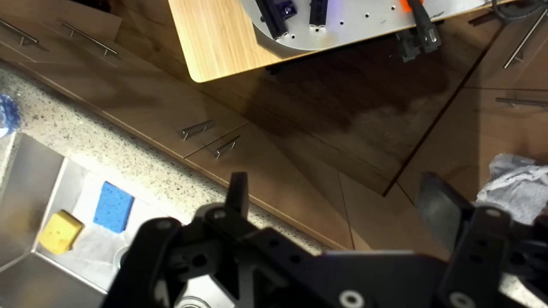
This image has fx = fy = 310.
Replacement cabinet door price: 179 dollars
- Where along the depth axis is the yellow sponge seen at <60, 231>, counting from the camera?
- The yellow sponge seen at <60, 231> appears at a camera distance of 0.771m.
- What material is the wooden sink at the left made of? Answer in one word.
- Metal.
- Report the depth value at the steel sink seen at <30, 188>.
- Measured from the camera, the steel sink seen at <30, 188> is 0.677m away.
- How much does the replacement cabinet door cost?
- The replacement cabinet door costs 179 dollars.
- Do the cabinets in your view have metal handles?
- Yes, the cabinets have metal handles.
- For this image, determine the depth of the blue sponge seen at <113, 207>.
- In camera coordinates, the blue sponge seen at <113, 207> has a depth of 0.738m.
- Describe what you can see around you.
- I'm looking down at a kitchen with wood-look cabinets, metal handles and a speckled countertop. A metal sink on the left holds a yellow sponge and a blue one, and a light wooden surface with a grey plate on it is at the top. Black gripper parts fill the bottom of the view, and a greyish cloth lies at the right.
